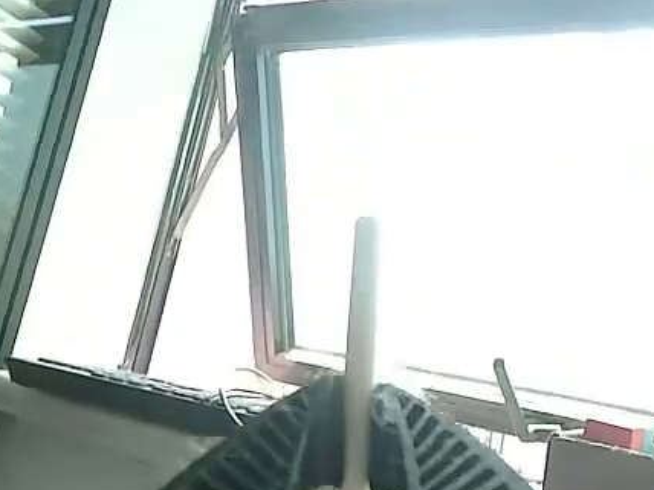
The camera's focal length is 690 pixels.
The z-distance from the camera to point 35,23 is 74 cm.
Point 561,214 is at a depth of 75 cm.
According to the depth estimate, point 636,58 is 69 cm from the camera.
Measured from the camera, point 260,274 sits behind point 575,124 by 21 cm.
